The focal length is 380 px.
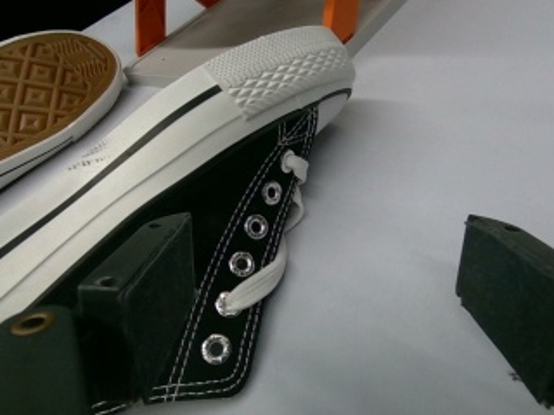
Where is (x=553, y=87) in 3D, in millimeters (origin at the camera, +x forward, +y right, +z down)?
(184, 139, -61)

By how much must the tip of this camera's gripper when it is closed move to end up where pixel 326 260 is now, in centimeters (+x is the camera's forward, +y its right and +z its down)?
(4.6, 0.9, 1.4)

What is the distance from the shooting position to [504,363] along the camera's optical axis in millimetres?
110

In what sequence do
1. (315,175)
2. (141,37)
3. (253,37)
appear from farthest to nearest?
(141,37) > (253,37) > (315,175)

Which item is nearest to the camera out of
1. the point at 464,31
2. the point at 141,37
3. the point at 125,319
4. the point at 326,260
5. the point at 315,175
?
the point at 125,319

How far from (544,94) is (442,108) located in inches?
1.87

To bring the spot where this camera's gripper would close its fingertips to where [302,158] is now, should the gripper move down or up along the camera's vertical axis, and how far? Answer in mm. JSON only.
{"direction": "up", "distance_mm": 31}

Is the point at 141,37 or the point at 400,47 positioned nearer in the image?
the point at 400,47

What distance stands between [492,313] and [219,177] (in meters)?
0.104

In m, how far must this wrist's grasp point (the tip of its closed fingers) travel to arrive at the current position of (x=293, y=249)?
0.057

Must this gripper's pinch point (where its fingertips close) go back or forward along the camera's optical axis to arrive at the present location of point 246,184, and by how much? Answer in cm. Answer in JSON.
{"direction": "forward", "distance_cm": 4.1}

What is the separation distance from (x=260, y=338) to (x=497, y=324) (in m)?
0.085

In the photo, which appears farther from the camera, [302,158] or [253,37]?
[253,37]

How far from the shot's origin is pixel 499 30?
23.4 cm

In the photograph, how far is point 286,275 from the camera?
159mm

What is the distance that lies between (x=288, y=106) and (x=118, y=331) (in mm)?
112

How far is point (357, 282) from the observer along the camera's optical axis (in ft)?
0.479

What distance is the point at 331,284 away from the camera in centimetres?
14.9

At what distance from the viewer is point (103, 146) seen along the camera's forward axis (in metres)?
0.136

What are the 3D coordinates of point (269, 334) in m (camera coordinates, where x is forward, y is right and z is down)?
(0.143, -0.003, 0.048)

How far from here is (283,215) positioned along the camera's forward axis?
16.3 centimetres

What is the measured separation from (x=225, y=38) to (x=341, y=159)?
8.78 inches

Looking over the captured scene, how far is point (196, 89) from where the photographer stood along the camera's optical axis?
0.453 ft

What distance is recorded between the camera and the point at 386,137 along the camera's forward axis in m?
0.199

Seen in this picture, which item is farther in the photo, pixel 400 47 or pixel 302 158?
pixel 400 47

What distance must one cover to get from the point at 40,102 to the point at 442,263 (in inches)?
13.19

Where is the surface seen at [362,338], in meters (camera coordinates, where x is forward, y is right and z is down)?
(0.130, 0.030, 0.046)
